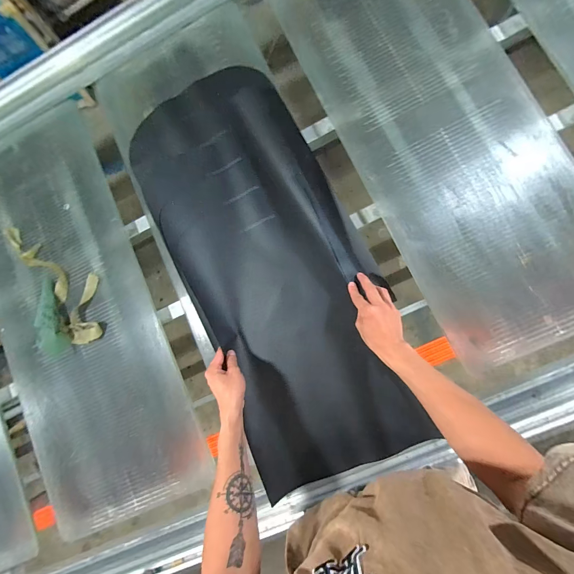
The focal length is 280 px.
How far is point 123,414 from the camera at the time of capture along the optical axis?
0.690m

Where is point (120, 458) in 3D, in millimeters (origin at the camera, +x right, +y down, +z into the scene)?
(-411, 423, 683)

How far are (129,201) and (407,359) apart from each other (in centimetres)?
115.3

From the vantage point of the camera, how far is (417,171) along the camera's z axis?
0.631 meters

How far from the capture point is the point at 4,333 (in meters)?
0.756

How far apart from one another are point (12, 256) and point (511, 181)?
1.264m

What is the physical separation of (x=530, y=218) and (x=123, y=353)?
99.4cm

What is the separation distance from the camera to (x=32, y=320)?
29.37 inches

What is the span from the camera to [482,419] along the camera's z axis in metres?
0.385

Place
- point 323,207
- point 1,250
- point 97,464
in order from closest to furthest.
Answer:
point 323,207 → point 97,464 → point 1,250

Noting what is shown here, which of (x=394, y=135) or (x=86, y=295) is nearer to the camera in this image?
(x=394, y=135)

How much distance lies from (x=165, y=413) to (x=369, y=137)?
0.822 meters

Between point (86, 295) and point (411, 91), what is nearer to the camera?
point (411, 91)

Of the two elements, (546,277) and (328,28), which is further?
(328,28)

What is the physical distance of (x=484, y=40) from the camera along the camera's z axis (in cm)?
63.4

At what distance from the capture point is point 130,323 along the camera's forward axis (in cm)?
71.1

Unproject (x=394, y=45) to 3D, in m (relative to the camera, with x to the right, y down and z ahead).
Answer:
(0.259, -0.583, 0.665)

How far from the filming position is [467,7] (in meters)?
0.649

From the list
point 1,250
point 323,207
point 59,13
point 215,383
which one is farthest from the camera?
point 59,13

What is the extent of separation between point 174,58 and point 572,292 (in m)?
1.104

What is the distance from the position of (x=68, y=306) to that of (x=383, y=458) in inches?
33.92

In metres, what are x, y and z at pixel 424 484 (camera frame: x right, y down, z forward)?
(0.160, 0.229, 0.320)

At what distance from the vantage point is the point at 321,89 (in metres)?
0.677
